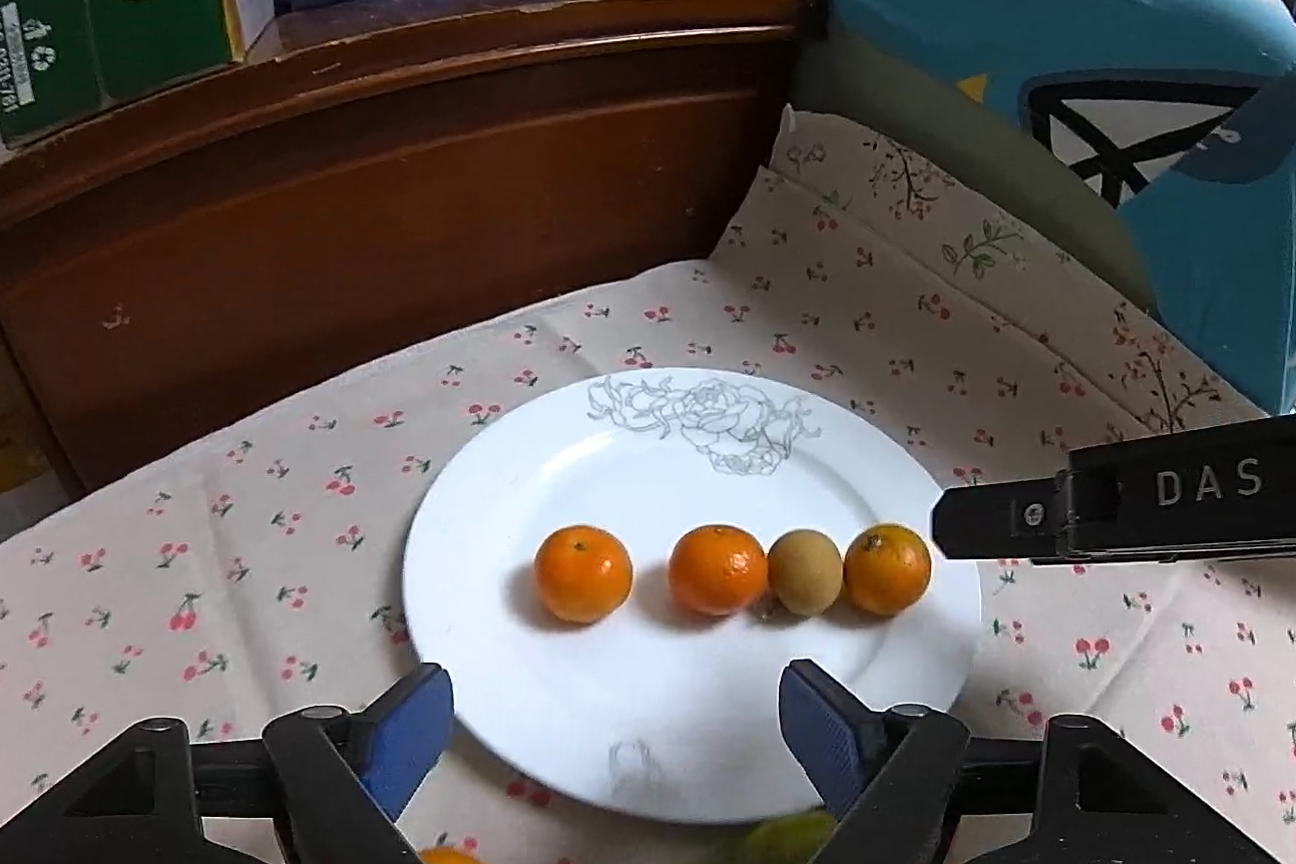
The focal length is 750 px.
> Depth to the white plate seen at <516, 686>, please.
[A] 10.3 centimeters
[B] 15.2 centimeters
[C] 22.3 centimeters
C
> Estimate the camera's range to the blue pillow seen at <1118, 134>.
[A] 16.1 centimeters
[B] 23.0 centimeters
B
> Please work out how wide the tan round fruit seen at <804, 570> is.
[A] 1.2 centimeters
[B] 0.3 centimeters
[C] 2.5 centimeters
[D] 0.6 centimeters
C
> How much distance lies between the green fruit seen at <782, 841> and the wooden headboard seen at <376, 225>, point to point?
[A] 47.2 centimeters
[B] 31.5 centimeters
B
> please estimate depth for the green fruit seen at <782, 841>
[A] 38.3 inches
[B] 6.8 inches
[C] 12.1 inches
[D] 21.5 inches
B
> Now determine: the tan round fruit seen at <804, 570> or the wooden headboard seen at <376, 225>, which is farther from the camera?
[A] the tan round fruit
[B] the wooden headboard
B
